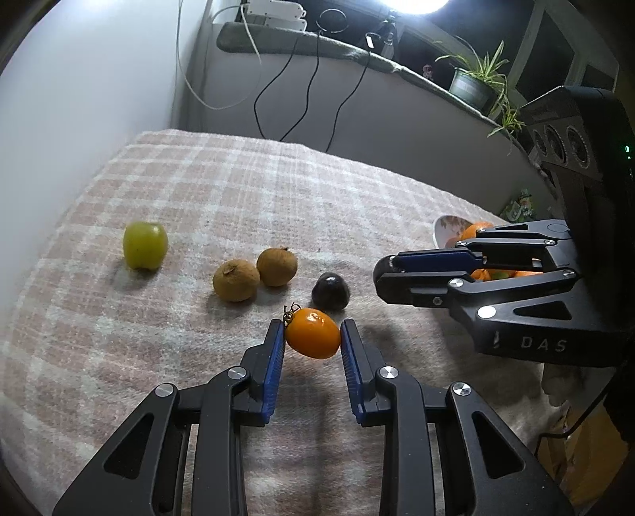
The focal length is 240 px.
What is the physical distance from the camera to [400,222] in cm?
26.4

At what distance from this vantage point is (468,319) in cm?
8.4

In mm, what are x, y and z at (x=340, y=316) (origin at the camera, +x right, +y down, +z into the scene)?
(19, 35, 159)

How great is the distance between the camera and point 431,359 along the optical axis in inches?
5.99

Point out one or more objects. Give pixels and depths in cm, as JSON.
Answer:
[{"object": "plaid-covered bench", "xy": [238, 190], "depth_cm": 21.8}, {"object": "glossy orange cherry tomato", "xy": [313, 333], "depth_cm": 11.1}]

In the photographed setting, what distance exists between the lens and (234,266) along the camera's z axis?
13.7cm

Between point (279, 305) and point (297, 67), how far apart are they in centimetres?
53.0

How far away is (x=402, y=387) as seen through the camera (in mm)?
70

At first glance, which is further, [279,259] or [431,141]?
[431,141]

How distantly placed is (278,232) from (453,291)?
140 mm

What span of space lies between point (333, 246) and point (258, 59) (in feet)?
1.621

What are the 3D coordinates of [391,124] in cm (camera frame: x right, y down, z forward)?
(21.1, -36.8, 54.9)

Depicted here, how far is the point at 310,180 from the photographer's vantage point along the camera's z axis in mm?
265

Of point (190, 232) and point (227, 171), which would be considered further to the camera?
point (227, 171)

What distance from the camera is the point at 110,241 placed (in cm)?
13.9

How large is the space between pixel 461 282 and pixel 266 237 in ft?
0.466

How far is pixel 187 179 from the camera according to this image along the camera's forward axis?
0.688ft

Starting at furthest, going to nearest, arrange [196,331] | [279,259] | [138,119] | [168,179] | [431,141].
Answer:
[431,141]
[138,119]
[168,179]
[279,259]
[196,331]
